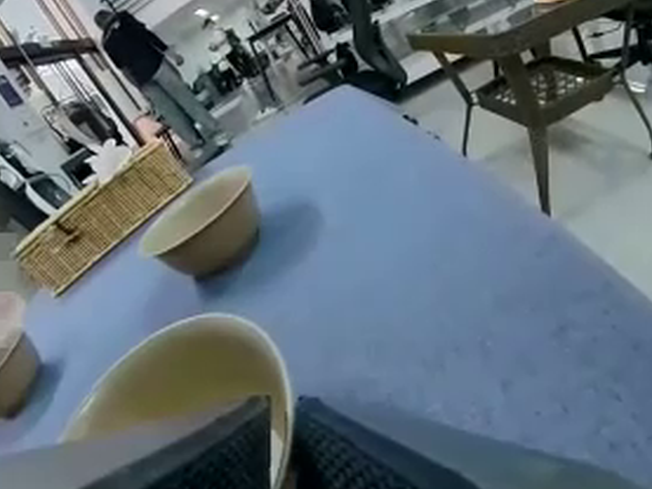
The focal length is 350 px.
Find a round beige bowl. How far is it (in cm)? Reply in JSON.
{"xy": [210, 226], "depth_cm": 25.9}
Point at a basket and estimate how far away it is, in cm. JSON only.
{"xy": [109, 210], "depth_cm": 54.0}
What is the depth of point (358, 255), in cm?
22.2
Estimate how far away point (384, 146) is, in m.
0.324
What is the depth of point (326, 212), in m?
0.284
